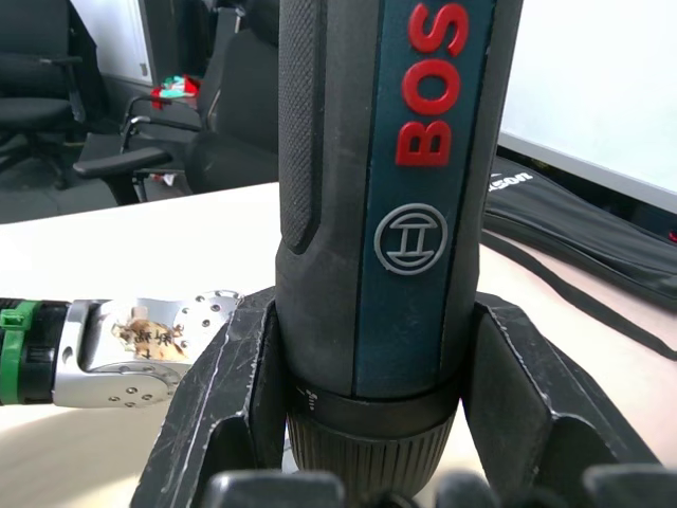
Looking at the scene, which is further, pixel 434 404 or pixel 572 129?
pixel 572 129

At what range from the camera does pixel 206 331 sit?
0.240m

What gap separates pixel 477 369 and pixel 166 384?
0.198 m

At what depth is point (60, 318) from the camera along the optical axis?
0.713ft

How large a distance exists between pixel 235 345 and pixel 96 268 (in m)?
0.451

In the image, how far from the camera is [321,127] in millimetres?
61

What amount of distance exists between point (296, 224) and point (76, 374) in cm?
19.9

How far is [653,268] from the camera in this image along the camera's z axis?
1.451 feet

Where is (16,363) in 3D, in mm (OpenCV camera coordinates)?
(-156, 55, 198)

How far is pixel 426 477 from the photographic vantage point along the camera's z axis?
9.0 cm

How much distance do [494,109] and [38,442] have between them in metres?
0.346

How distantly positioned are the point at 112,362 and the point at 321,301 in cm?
19.3

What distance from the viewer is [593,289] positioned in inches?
17.80

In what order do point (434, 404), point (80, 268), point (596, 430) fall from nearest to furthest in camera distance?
point (596, 430) < point (434, 404) < point (80, 268)

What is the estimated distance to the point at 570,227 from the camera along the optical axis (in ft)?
1.718

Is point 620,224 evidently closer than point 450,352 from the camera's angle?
No

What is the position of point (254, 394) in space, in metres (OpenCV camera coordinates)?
(-0.012, 0.021, 0.060)

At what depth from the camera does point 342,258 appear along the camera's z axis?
65 millimetres

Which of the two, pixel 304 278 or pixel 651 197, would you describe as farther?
pixel 651 197

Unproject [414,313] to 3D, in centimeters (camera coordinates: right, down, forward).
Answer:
(1.2, 1.1, 6.9)

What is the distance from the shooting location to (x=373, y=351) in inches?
2.76

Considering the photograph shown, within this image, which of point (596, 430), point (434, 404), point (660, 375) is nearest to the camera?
point (596, 430)

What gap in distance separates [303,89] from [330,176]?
1.3 cm
